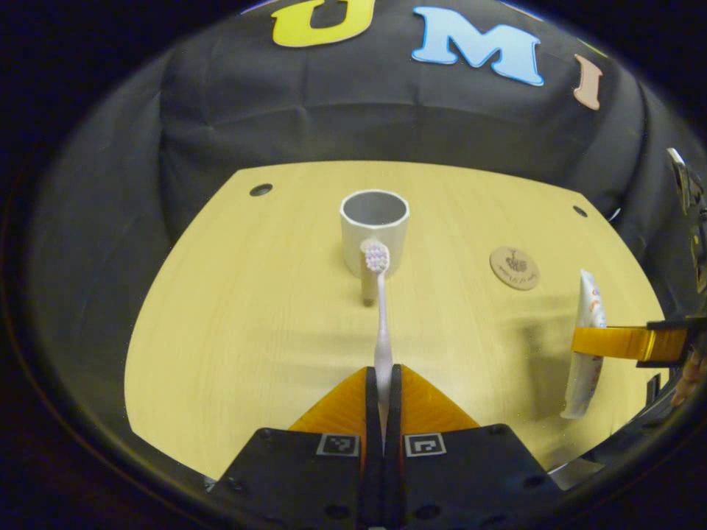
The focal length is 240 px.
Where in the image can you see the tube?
(584,381)

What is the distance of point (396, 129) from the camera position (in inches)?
22.06

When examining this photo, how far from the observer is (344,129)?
1.889 ft

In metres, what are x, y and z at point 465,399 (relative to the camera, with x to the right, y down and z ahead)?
(0.118, 0.168, 0.197)

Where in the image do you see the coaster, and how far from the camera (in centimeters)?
[514, 267], 31.6 centimeters

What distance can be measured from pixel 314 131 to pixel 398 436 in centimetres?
74.8

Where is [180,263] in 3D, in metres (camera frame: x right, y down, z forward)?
(-0.341, -0.007, 0.372)

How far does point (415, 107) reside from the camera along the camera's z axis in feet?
1.622

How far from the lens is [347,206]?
0.964ft

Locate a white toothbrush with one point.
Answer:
(381,316)

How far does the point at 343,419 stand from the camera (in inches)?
3.15

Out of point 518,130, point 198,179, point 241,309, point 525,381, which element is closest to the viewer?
point 525,381

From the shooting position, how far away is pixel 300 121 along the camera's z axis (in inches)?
22.06

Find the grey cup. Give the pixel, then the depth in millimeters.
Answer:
(374, 228), 254 millimeters

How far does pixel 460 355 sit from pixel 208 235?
0.503 metres

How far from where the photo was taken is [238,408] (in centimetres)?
20.4

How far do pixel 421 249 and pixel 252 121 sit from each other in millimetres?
669

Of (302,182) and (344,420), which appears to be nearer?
(344,420)

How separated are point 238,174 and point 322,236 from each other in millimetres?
453

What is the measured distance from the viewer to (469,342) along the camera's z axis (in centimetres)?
24.5

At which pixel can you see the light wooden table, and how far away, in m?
[258, 316], 0.290 m

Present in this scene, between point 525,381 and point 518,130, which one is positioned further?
point 518,130
